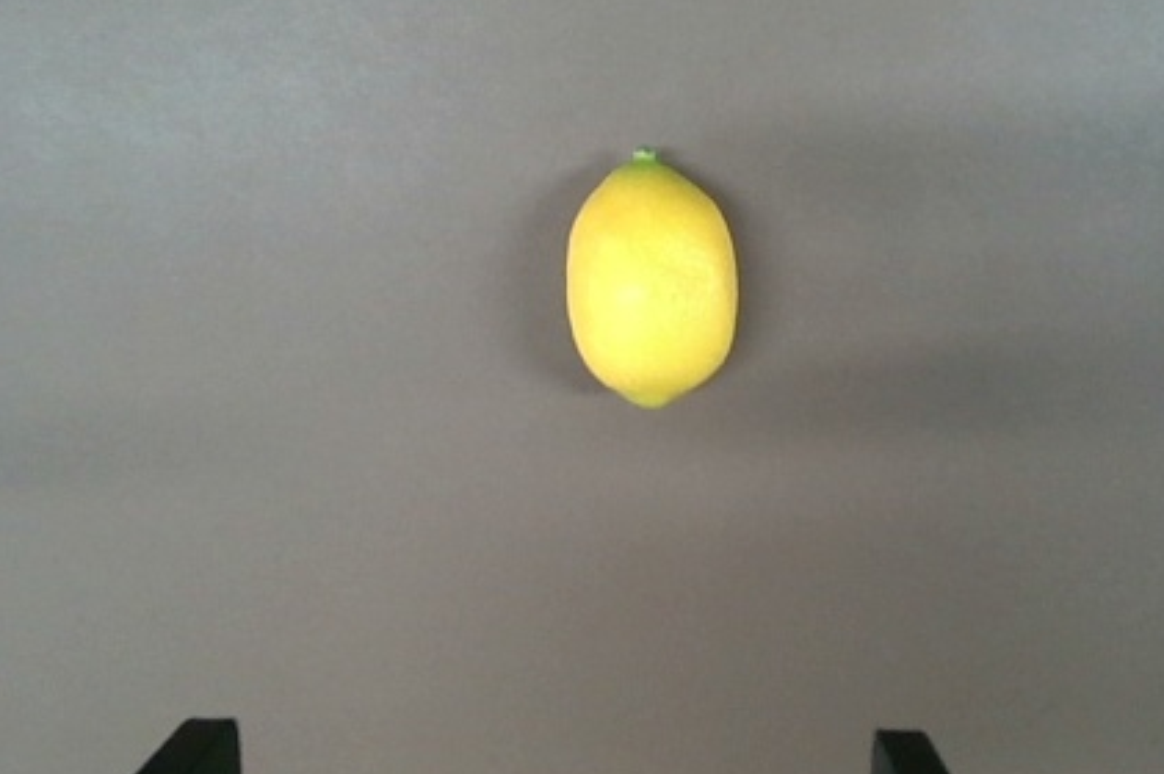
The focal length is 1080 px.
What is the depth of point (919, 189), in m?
0.424
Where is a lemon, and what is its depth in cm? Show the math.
Pixel: (651, 241)
Endpoints: (652, 150), (652, 407)
Size in pixels = 407 − 150 = 257 px
True size ≈ 9.5 cm
Distance from the camera = focal length × true size ÷ size in pixels = 1080 × 9.5 ÷ 257 = 39.9 cm
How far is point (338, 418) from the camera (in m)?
0.439
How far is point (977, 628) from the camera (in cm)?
46.9
